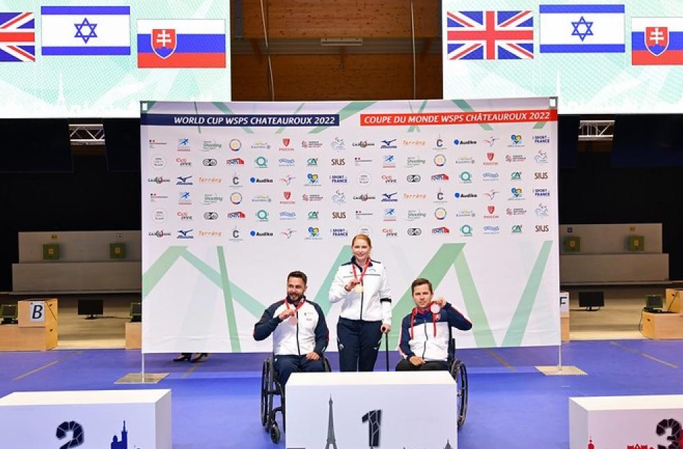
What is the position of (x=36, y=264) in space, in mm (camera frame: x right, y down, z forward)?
(-6909, 909, 16675)

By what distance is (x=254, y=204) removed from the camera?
7163 millimetres

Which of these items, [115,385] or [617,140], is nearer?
[115,385]

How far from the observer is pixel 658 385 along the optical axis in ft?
21.2

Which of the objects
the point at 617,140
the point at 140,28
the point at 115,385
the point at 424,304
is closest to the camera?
the point at 424,304

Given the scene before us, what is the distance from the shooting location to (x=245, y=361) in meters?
8.13

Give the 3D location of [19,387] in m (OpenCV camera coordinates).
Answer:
(-2.98, 1.51, 6.81)

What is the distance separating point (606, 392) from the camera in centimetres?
622

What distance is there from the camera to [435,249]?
7209 millimetres

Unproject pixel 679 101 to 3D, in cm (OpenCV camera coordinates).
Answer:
(387, -141, 835)

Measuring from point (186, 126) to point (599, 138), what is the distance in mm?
8762

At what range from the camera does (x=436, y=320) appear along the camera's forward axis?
17.1 ft

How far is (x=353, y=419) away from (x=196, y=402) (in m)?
2.41

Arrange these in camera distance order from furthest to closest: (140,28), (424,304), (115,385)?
(140,28) → (115,385) → (424,304)

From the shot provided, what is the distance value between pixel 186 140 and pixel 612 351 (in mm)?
5207

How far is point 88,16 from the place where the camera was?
8.22 m

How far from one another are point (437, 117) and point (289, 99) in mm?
5519

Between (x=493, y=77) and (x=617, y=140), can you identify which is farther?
(x=617, y=140)

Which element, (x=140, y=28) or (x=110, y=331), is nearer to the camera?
(x=140, y=28)

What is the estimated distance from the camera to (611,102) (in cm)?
833

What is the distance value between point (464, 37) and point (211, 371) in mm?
4618

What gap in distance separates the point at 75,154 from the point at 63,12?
10289 millimetres

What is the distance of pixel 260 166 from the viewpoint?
717 cm
